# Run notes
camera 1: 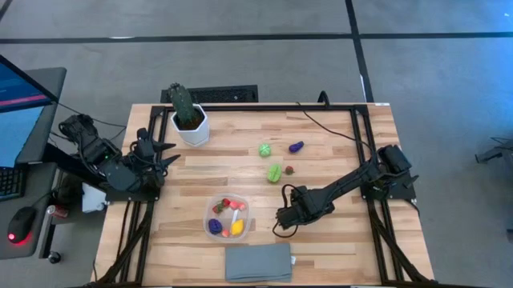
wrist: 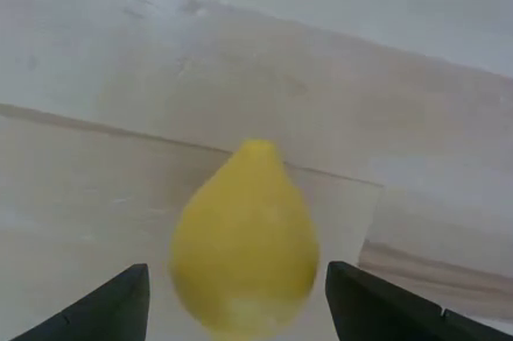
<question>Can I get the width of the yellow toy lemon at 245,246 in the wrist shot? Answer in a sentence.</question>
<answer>I'd put it at 0.041 m.</answer>
